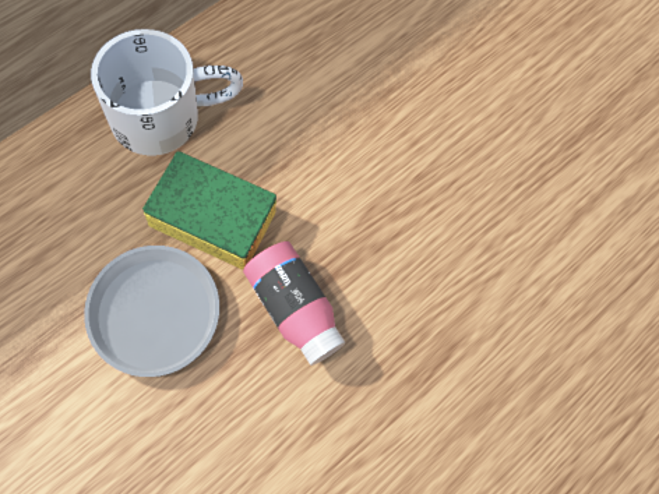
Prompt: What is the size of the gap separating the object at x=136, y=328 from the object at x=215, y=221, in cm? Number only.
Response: 1.0

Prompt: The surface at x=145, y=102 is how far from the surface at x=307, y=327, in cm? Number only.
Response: 24.4

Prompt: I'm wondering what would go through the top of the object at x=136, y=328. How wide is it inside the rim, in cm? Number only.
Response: 9.3

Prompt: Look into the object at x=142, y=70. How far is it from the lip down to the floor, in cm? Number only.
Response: 6.6

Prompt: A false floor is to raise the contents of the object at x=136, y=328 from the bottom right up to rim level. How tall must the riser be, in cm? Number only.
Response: 1.3

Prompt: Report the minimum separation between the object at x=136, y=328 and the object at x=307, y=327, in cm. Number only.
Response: 2.3

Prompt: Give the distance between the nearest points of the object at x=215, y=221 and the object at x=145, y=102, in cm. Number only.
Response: 1.9

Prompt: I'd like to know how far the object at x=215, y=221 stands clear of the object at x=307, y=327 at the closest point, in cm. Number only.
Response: 0.5

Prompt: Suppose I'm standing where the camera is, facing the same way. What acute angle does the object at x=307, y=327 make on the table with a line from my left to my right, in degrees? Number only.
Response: 57

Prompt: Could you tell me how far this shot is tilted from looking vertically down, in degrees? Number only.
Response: 20

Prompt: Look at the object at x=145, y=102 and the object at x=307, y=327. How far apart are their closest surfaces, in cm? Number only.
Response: 12.6

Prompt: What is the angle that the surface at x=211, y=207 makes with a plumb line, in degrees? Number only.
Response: 90

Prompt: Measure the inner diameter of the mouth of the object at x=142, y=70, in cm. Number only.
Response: 6.8

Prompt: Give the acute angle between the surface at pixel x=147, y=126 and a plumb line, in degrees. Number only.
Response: 1

